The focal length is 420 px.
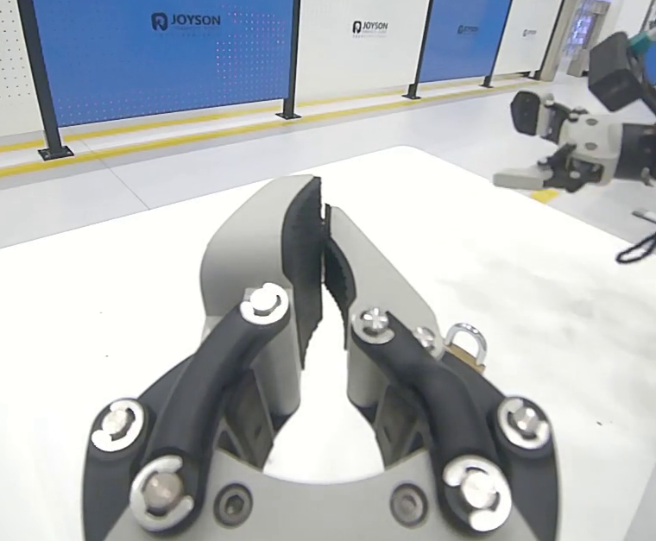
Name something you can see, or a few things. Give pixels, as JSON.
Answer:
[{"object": "padlock", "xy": [465, 345]}]

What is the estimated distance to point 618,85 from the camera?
304 millimetres

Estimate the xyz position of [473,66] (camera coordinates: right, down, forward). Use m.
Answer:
(1.493, -2.073, 3.941)

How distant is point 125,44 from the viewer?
73.26 inches

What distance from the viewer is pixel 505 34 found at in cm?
401.6

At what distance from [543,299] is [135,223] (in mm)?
529

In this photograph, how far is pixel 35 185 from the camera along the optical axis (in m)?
1.661

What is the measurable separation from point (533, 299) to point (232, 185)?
1.598 metres

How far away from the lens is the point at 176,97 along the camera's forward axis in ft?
7.148

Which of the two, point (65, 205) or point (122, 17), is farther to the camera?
point (122, 17)

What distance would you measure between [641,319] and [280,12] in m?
2.511

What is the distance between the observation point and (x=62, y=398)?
33.8cm

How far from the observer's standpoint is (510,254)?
57.4 cm

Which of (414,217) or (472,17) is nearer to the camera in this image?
(414,217)

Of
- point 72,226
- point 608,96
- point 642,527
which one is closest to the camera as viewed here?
point 608,96

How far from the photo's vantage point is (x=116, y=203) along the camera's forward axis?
1.639m

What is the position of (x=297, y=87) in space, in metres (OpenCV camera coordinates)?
(-0.212, -1.246, 2.690)

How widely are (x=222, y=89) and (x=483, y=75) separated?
3.104 meters
